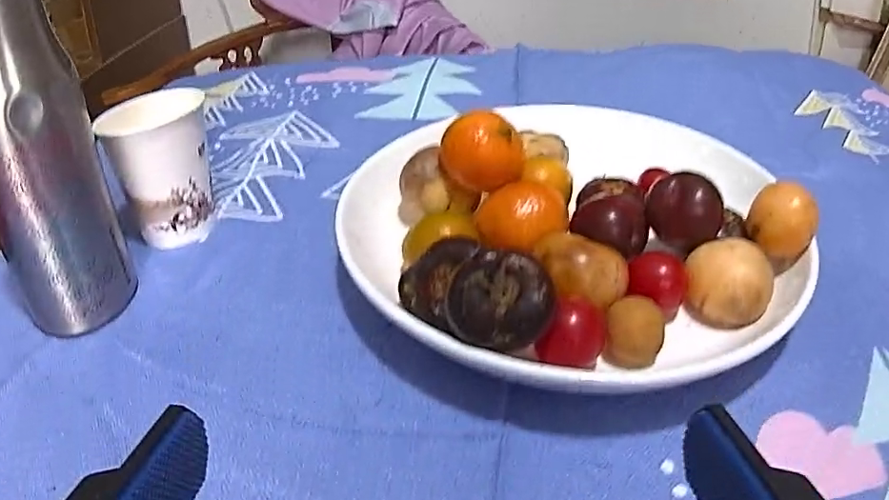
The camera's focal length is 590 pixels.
Query: For the orange @ column 481, row 152 to reach the location of the plate @ column 608, row 144, what distances along the camera's left/right, up/down and forward/back are needed? Report lengths in centimetres.
Result: right: 9.3 centimetres, then up: 2.3 centimetres, then forward: 9.4 centimetres
Query: Check this for me: is the orange @ column 481, row 152 narrower than 7 centimetres? Return a boolean.
Result: true
